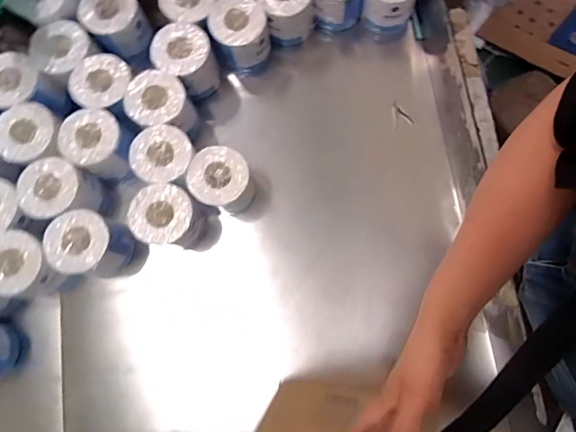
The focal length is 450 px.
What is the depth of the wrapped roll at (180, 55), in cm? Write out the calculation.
Edges: (156, 32), (220, 83)
True span ≈ 14.8 cm
Span in the image = √((220 - 156)² + (83 - 32)²) = 82 px
Distance = focal length × true span / span in the image = 450 × 14.8 / 82 = 81.2 cm
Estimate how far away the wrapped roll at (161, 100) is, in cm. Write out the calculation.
Edges: (123, 107), (195, 107)
True span ≈ 12.5 cm
Span in the image = 195 - 123 = 72 px
Distance = focal length × true span / span in the image = 450 × 12.5 / 72 = 78.1 cm
